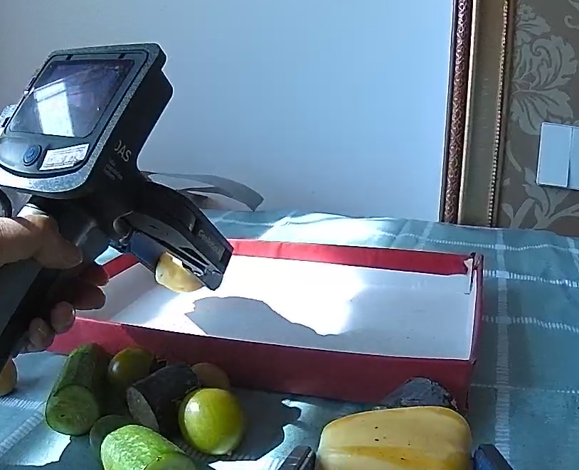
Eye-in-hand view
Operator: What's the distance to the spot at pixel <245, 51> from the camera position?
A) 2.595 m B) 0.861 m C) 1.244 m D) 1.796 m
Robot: B
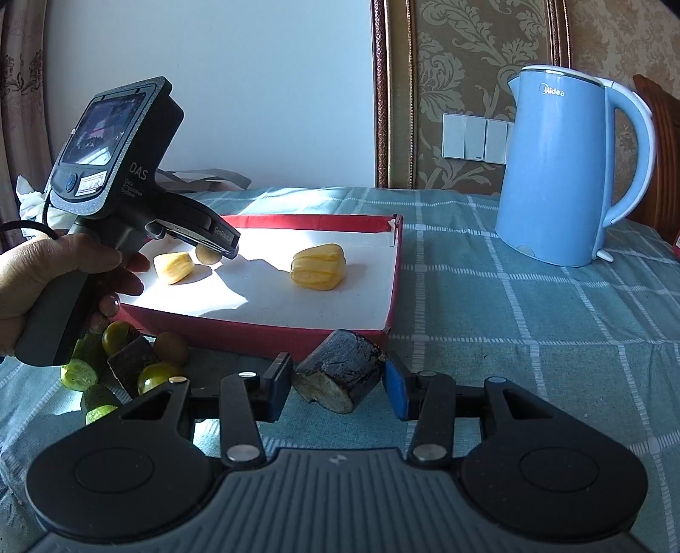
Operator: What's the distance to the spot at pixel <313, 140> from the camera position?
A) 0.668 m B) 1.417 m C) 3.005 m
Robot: A
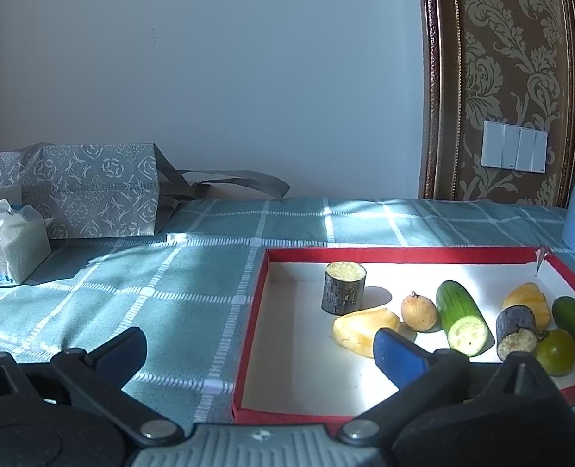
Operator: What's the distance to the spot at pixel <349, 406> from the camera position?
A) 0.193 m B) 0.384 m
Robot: A
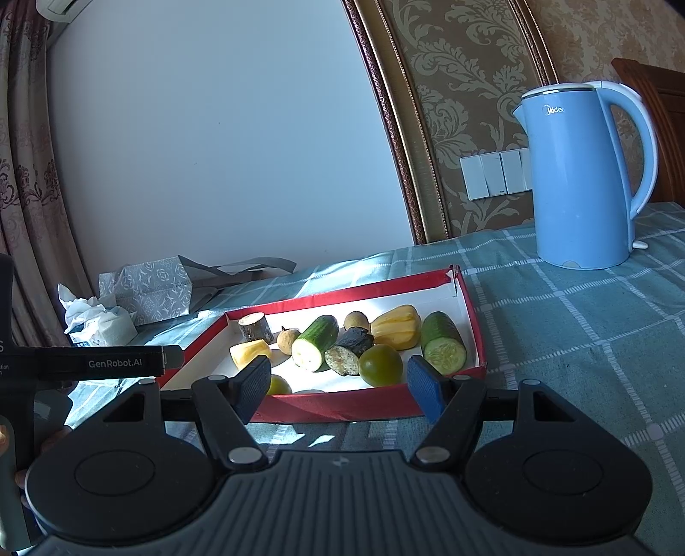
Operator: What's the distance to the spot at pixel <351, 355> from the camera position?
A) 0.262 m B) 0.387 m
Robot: A
